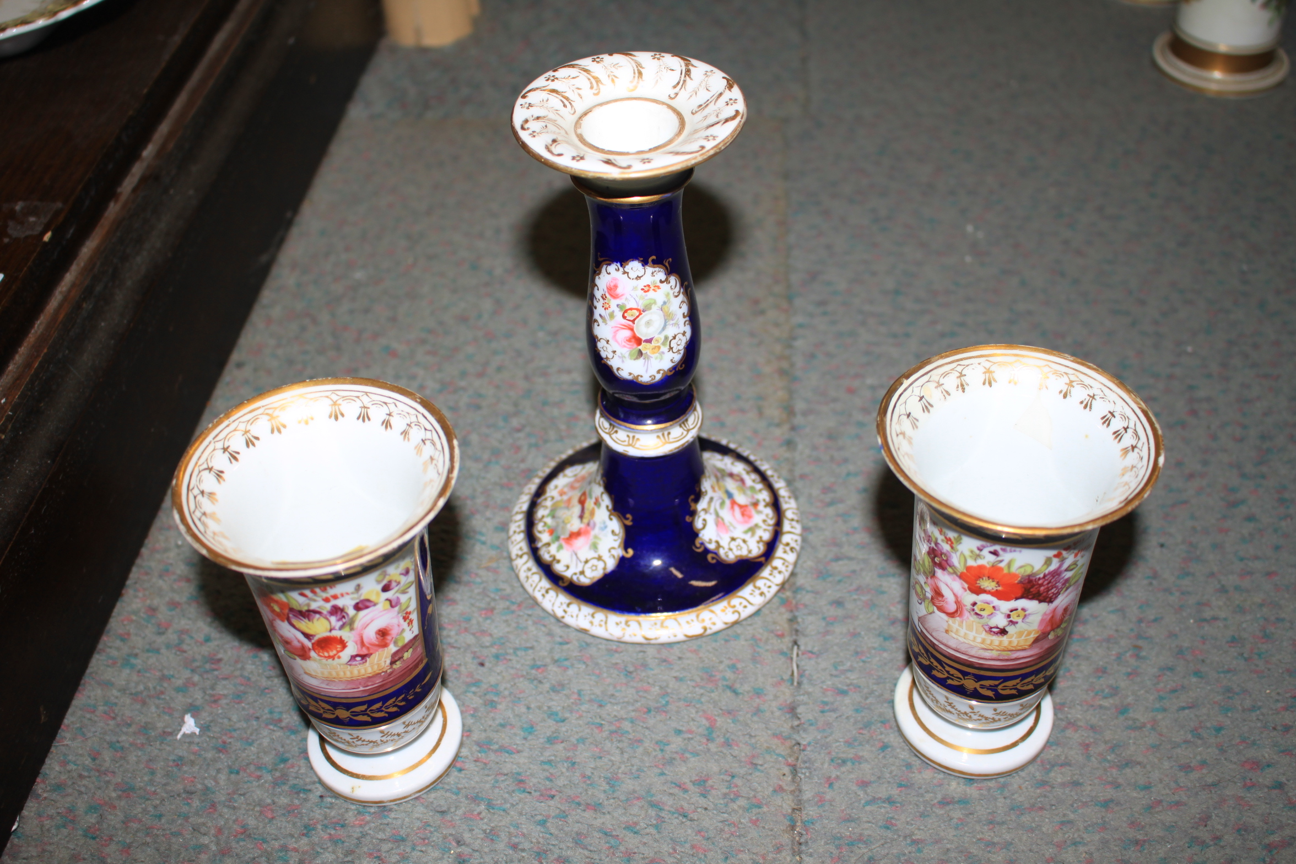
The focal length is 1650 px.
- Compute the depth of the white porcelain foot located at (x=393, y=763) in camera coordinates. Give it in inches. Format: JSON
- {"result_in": 22.0}
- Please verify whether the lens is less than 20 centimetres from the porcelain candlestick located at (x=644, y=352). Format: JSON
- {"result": false}
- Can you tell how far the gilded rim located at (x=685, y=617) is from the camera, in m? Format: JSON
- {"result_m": 0.600}
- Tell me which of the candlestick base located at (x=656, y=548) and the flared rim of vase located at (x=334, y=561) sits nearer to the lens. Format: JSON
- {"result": "flared rim of vase"}
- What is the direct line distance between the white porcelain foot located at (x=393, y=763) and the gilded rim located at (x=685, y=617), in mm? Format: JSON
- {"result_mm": 117}
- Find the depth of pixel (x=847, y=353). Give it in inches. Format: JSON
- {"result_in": 28.5}
